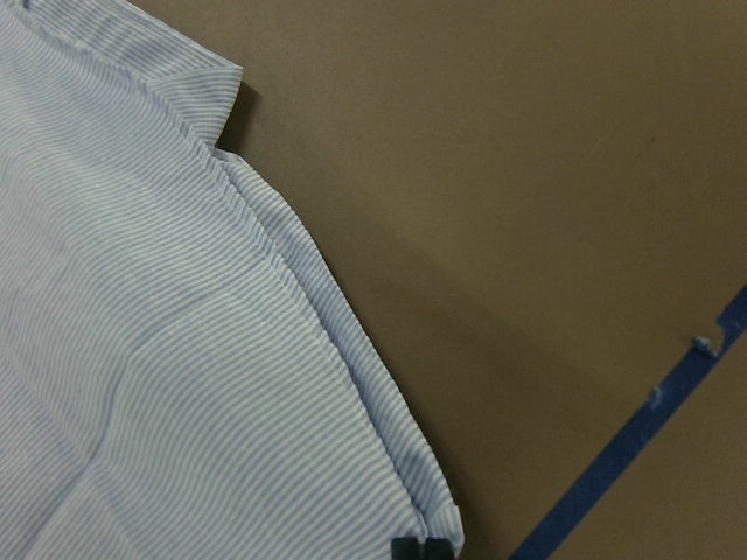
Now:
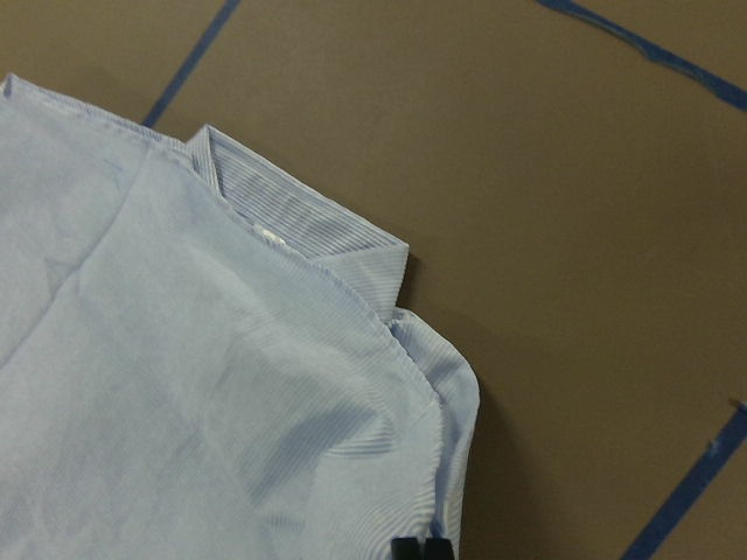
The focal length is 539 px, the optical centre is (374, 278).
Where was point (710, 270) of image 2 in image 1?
[667, 173]
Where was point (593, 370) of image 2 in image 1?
[512, 293]
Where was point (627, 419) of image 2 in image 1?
[550, 357]
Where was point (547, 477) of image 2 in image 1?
[443, 429]
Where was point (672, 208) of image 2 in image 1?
[626, 96]
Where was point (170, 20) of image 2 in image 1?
out of view
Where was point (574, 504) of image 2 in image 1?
[474, 465]
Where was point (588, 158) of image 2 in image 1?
[529, 30]
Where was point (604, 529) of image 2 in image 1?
[509, 499]
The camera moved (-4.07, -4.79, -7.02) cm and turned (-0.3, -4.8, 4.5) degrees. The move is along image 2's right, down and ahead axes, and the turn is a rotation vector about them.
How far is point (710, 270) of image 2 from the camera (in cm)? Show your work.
Same point in image 1: (667, 173)
Lens distortion: small
With the camera's turn undone = (667, 173) rotated by (0.3, 4.8, -4.5) degrees = (719, 139)
Shift in y = 139 - 270 = -131 px
Pixels from centre = 139 - 278 = -139 px
Depth = (focal length * move down - pixels from centre * move ahead) / shift = (539 * (-4.79) - (-139) * (-7.02)) / (-131) = (-2581.81 - 975.78) / (-131) = -3557.59 / (-131) = 27.2 cm
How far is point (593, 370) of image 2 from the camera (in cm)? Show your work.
Same point in image 1: (512, 293)
Lens distortion: small
With the camera's turn undone = (512, 293) rotated by (0.3, 4.8, -4.5) degrees = (562, 278)
Shift in y = 278 - 370 = -92 px
Pixels from centre = 278 - 278 = 0 px
Depth = (focal length * move down - pixels from centre * move ahead) / shift = (539 * (-4.79) - 0 * (-7.02)) / (-92) = (-2581.81 - 0) / (-92) = -2581.81 / (-92) = 28.1 cm
